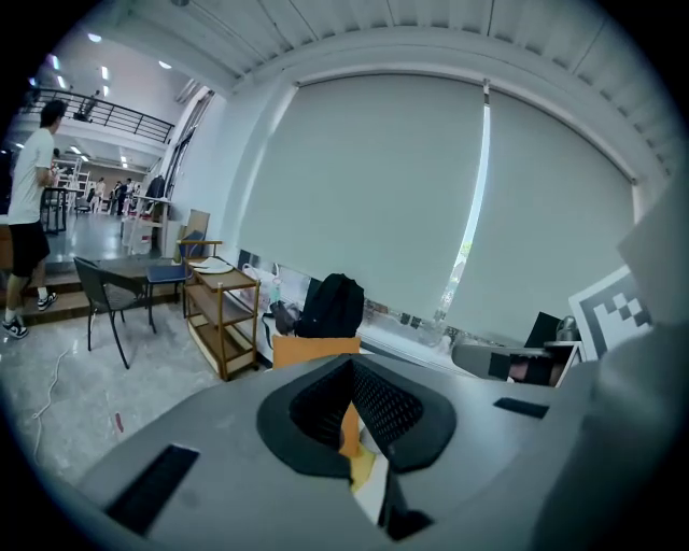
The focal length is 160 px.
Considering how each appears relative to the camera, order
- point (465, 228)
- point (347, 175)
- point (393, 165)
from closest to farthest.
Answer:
1. point (465, 228)
2. point (393, 165)
3. point (347, 175)

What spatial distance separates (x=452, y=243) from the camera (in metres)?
0.798

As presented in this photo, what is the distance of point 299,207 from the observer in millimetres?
1087

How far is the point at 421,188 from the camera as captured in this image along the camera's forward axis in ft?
2.707

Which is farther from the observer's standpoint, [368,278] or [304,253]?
[304,253]

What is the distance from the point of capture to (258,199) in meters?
1.212

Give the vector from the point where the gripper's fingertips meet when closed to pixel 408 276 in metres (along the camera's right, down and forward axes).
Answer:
(0.340, -0.049, 0.788)

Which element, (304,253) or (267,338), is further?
(304,253)

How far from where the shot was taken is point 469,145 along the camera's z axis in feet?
2.242

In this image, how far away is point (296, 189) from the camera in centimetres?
108.7

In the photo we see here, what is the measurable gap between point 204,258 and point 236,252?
394 millimetres

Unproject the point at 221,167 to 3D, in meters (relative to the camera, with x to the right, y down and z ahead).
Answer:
(-1.205, -1.034, 1.152)

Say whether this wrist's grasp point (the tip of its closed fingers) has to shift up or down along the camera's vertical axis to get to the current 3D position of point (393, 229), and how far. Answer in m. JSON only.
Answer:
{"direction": "up", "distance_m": 0.317}

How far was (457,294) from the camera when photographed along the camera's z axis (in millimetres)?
788

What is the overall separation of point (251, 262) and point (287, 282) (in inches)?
17.32

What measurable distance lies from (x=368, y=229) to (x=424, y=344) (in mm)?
1085

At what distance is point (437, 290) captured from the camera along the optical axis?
2.786 feet

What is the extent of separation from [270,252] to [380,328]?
1135mm

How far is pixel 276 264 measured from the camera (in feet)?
4.272

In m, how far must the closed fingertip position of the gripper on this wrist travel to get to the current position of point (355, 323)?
0.848

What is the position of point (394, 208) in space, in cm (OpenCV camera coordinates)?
(27.3, -39.1, 88.8)

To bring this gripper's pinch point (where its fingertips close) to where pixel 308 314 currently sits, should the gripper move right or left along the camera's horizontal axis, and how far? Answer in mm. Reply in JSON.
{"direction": "left", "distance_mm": 245}

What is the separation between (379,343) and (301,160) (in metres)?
1.479

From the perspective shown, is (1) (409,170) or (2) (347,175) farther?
(2) (347,175)

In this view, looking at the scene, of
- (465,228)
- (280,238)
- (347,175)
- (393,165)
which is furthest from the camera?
(280,238)

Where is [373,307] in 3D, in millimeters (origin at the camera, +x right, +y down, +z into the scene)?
(226, 285, 1422)

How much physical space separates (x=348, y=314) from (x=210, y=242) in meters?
1.168
